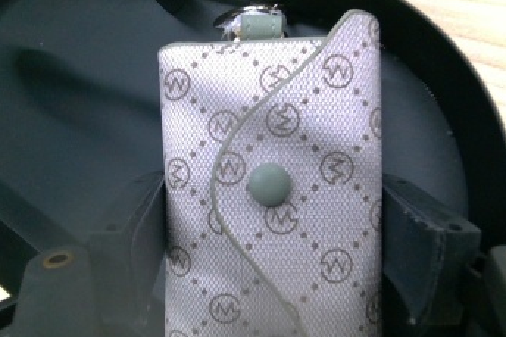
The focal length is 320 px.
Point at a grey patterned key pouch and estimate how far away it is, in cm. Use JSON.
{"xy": [271, 100], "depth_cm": 7.9}
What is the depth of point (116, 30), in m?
0.159
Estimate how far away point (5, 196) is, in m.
0.177
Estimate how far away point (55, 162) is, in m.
0.166
